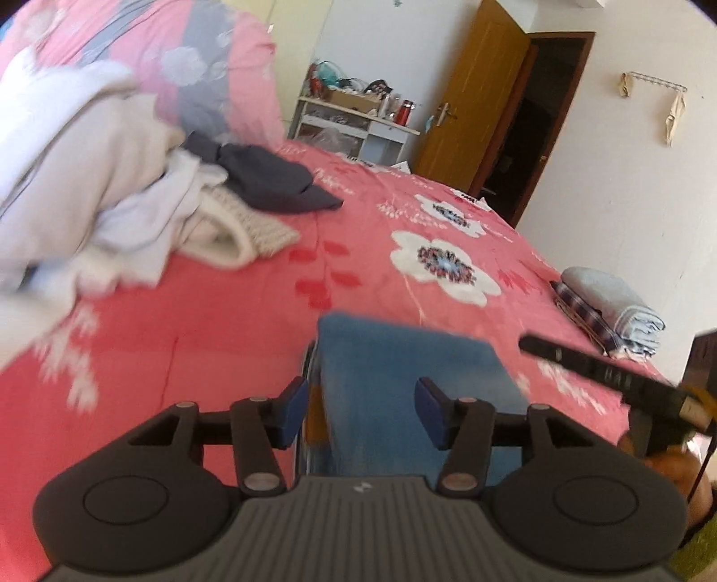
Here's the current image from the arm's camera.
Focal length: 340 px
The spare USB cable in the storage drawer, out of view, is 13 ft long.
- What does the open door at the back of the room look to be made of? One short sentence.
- The door looks like it's made of wood.
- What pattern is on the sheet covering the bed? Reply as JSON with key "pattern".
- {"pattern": "floral"}
- Quick one: depth of the point at <579, 237> (cm)?
- About 163.3 cm
- Tell me how far into the scene the point at <128, 374> sits, measured from the camera. I need it in cm.
- About 22.4 cm
- Of the pink floral bed at <224, 340> and the point at <425, 250>, which has the smaller depth?
- The pink floral bed at <224, 340>
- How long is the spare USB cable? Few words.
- 13 ft
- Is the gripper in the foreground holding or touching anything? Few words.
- Seems to be touching blue folded cloth
